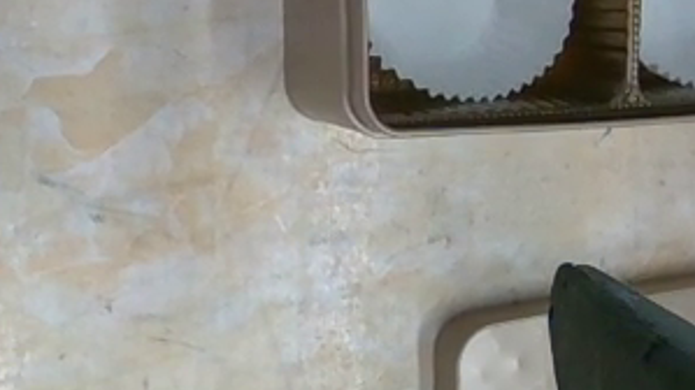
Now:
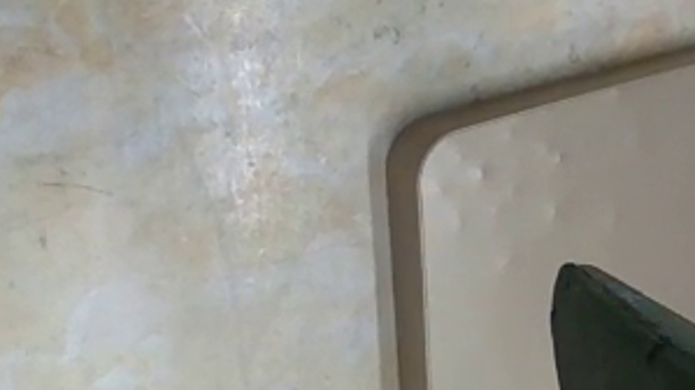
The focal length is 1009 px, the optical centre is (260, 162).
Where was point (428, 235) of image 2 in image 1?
out of view
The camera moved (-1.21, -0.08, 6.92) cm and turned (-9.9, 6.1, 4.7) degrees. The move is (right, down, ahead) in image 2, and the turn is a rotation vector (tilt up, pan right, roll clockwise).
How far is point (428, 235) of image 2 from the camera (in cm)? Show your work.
Match in image 1: out of view, so can't triangulate
Depth by eye ≈ 32.0 cm
